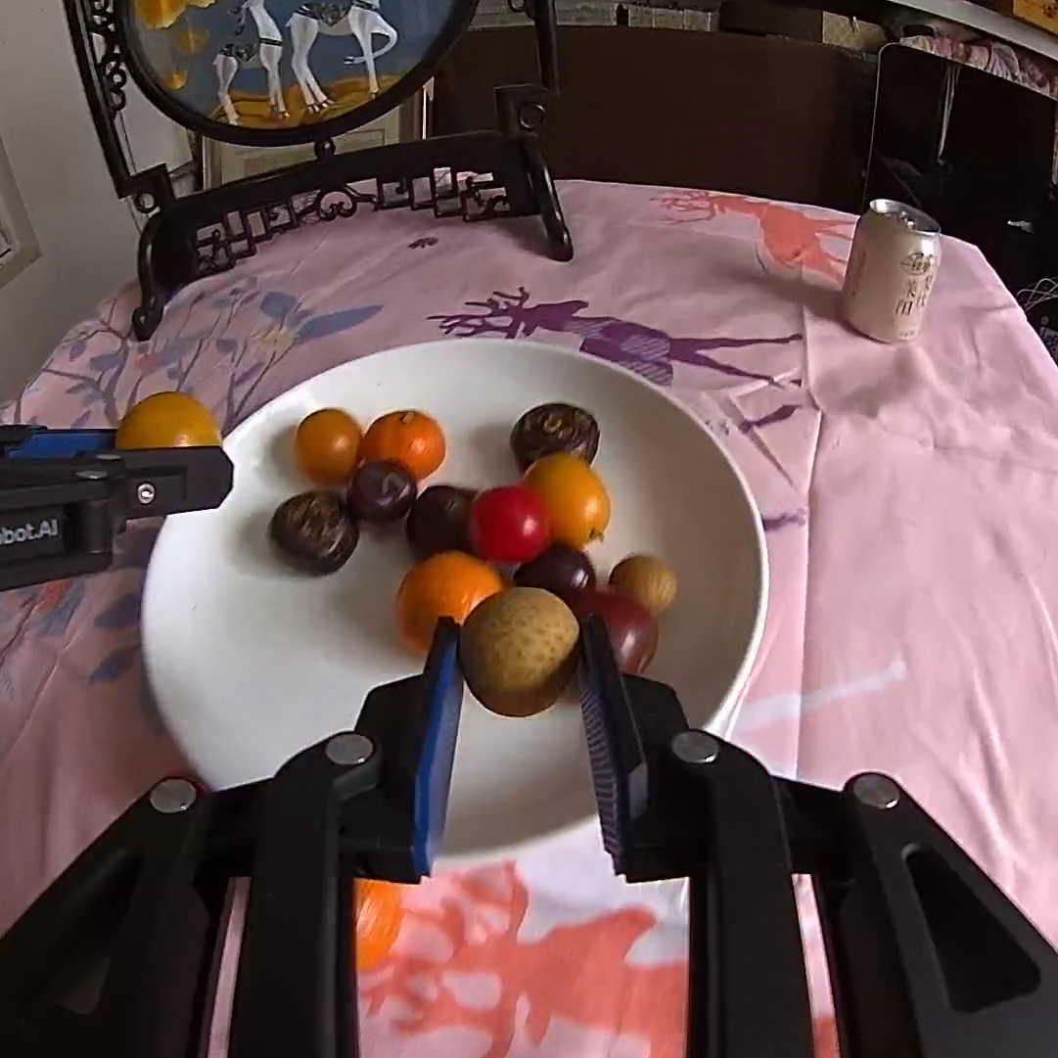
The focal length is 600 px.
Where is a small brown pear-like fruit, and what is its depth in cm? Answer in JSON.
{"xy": [519, 652], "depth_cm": 10.8}
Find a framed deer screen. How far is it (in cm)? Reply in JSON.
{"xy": [327, 67], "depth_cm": 38.3}
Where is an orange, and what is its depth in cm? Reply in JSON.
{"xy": [377, 921], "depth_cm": 13.9}
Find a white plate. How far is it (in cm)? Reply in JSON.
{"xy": [258, 683], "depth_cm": 21.6}
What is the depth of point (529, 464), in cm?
27.4
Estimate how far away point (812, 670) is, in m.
0.209
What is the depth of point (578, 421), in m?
0.278
